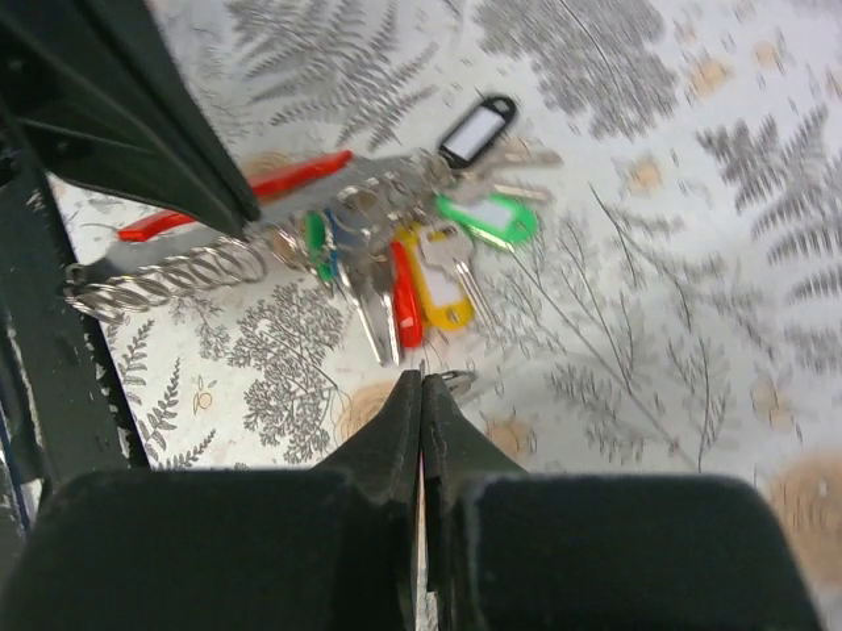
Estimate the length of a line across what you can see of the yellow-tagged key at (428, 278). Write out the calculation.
True span ≈ 5.2 cm
Endpoints: (399, 227), (458, 328)
Span in pixels = √((458 − 399)² + (328 − 227)²) = 117 px
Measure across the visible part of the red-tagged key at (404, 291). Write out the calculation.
True span ≈ 4.7 cm
Endpoints: (396, 240), (414, 347)
Span in pixels = √((414 − 396)² + (347 − 240)²) = 109 px
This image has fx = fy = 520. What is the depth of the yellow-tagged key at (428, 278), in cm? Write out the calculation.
Distance from the camera = focal length × true span ÷ span in pixels = 520 × 5.2 ÷ 117 = 23.1 cm
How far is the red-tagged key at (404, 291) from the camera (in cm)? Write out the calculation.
Distance from the camera = focal length × true span ÷ span in pixels = 520 × 4.7 ÷ 109 = 22.4 cm
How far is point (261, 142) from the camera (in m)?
0.282
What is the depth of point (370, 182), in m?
0.202
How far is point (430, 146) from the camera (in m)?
0.257
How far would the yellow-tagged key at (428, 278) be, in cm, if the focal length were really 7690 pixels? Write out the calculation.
Distance from the camera = focal length × true span ÷ span in pixels = 7690 × 5.2 ÷ 117 = 341.8 cm
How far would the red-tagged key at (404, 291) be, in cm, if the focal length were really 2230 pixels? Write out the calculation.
Distance from the camera = focal length × true span ÷ span in pixels = 2230 × 4.7 ÷ 109 = 96.2 cm
